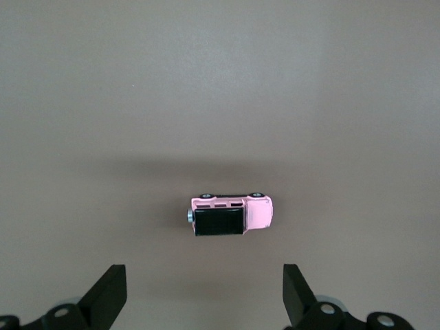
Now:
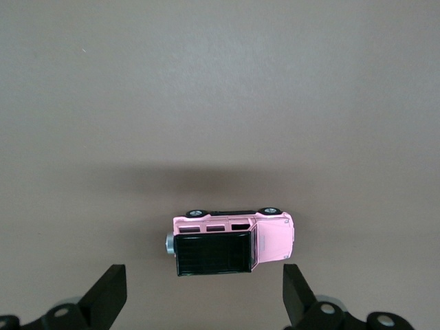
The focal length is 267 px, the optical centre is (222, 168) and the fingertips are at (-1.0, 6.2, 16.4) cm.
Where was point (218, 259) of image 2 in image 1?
[222, 225]
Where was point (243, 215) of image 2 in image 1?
[238, 197]
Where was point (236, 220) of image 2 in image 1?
[234, 200]
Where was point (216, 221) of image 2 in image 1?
[220, 201]
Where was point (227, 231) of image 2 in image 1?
[227, 207]
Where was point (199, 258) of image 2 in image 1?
[210, 224]
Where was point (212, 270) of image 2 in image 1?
[218, 232]
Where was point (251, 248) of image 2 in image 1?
[244, 219]
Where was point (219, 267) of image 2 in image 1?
[223, 230]
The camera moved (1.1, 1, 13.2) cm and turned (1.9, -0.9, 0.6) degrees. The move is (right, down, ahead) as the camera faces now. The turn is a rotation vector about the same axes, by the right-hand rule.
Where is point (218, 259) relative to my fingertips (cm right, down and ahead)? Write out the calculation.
In image 1: (222, 225)
Lens distortion: small
Without the rotation = (222, 225) rotated by (-1.9, 0.9, -0.6) degrees = (227, 234)
Parallax in y = 234 - 259 = -25 px
Pixels from centre = 234 - 168 = 66 px
Depth = (focal length * move down - pixels from centre * move ahead) / parallax = (267 * 1 - 66 * 13.2) / (-25) = (267 - 871.2) / (-25) = -604.2 / (-25) = 24.2 cm
Right of the camera = (x - centre x) * depth / focal length = (218 - 222) * 24.2 / 267 = -0.4 cm
Down from the camera = (y - centre y) * depth / focal length = (259 - 168) * 24.2 / 267 = 8.2 cm
Offset = (right, down, depth) - fingertips = (-0.4, 8.2, 24.2) - (-1.0, 6.2, 16.4) = (0.6, 2.0, 7.8) cm
Between the fingers? no
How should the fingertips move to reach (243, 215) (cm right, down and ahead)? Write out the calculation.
In image 1: (238, 197)
Lens distortion: small
Without the rotation = (238, 197) rotated by (-1.9, 0.9, -0.6) degrees = (243, 206)
Parallax in y = 206 - 215 = -9 px, too small to triangulate
Depth: about 28.1 cm
Right of the camera = (x - centre x) * depth / focal length = (243 - 222) * 28.1 / 267 = 2.2 cm
Down from the camera = (y - centre y) * depth / focal length = (215 - 168) * 28.1 / 267 = 4.9 cm
Offset = (right, down, depth) - fingertips = (2.2, 4.9, 28.1) - (-1.0, 6.2, 16.4) = (3.2, -1.3, 11.7) cm
Between the fingers? no
